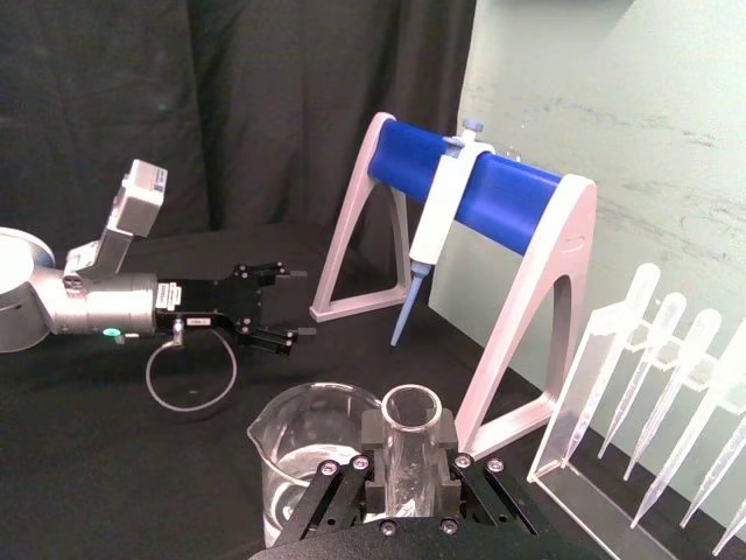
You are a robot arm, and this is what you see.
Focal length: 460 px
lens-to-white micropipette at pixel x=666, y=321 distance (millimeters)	318
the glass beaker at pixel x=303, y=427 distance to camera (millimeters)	355
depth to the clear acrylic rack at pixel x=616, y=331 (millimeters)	345
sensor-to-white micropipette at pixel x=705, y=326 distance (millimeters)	294
